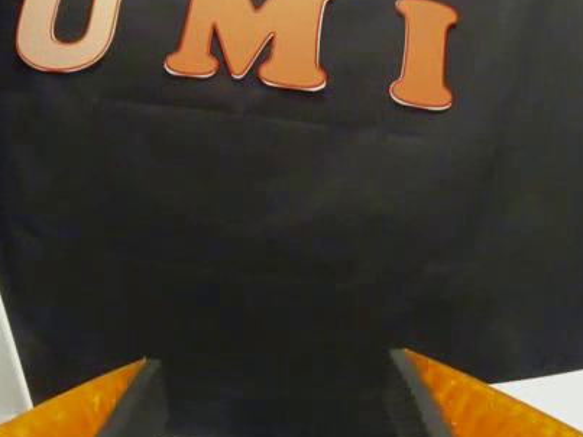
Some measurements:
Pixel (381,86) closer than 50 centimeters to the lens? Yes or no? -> No.
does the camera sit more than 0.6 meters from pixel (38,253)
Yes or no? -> Yes.
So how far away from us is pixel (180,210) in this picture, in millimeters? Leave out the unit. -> 1126
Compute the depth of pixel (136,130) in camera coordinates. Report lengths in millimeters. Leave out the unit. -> 1080
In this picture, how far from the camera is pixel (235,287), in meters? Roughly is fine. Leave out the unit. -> 1.17
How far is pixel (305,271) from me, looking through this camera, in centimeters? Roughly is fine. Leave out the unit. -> 115
